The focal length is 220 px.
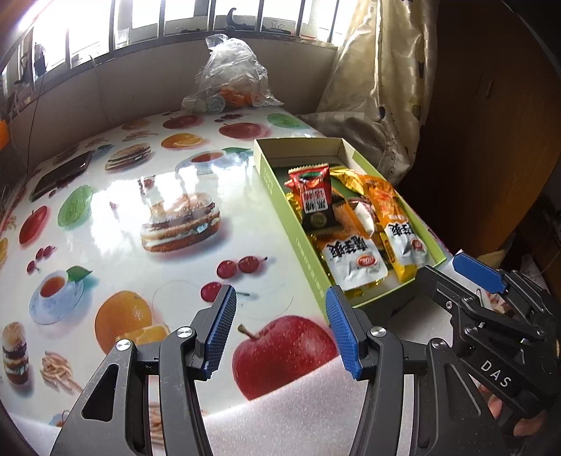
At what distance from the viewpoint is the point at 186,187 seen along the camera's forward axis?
0.25m

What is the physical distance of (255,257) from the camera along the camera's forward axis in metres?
0.20

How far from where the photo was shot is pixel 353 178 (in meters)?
0.27

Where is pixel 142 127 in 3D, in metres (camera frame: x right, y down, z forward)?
(-0.318, -0.252, 0.381)

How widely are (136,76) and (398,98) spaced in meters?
0.74

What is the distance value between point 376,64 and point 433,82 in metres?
0.19

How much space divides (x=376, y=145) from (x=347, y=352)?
67.7 centimetres

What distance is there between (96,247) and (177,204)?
0.375 ft

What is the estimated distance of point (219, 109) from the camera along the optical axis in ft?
1.43

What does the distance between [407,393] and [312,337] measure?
0.344 feet

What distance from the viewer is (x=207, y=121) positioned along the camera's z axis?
0.40 meters

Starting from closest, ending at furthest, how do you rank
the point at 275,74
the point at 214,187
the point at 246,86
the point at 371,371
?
the point at 371,371 → the point at 214,187 → the point at 246,86 → the point at 275,74

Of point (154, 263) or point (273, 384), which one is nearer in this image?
point (273, 384)

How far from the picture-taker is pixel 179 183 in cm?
25.9

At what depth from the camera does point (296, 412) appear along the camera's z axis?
11.4cm

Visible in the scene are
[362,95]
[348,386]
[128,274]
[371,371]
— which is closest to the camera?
[371,371]

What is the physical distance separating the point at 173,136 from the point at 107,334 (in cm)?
35.8

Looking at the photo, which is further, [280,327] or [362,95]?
[362,95]

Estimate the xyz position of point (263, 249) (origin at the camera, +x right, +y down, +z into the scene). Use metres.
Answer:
(-0.015, 0.014, 0.208)

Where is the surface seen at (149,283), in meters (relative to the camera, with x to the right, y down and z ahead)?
(-0.117, 0.044, 0.168)

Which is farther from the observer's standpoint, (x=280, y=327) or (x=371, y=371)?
(x=280, y=327)

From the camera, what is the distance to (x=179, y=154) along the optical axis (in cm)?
30.6

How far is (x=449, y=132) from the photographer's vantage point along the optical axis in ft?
1.82
